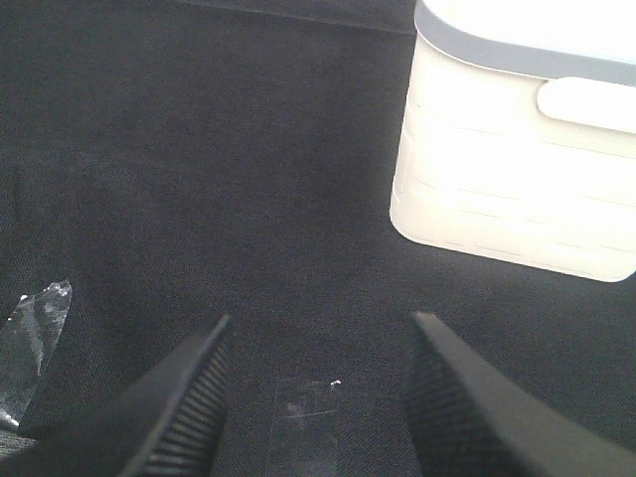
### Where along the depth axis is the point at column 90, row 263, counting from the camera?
About 395 millimeters

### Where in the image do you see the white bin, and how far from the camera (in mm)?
column 517, row 149, 325 millimeters

